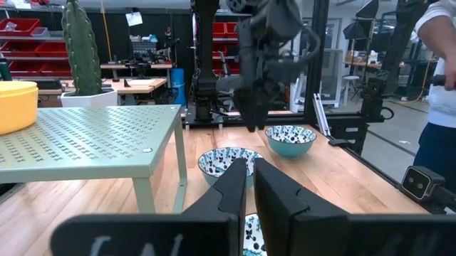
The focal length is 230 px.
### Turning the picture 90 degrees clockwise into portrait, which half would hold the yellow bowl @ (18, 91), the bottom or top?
top

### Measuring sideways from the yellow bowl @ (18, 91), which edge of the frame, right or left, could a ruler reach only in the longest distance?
right

